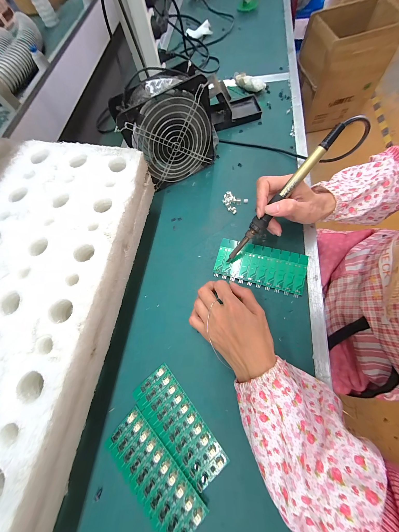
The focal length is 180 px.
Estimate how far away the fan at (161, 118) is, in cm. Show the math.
Opposite edges: (147, 77), (195, 173)
Actual size ≈ 19.3 cm
Size in the image = √((195 - 147)² + (173 - 77)²) = 107 px
Distance = focal length × actual size / size in the image = 180 × 19.3 / 107 = 32.5 cm
